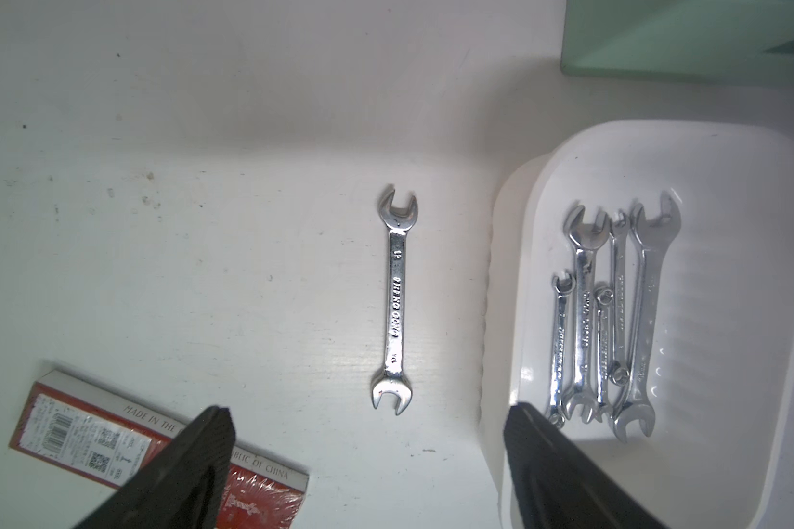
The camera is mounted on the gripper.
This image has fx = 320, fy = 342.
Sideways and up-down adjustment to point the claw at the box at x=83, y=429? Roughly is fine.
190 mm to the left, 114 mm down.
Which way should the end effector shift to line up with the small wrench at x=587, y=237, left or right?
Right.
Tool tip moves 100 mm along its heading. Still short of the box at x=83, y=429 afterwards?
No.
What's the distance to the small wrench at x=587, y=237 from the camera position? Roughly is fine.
228 mm.
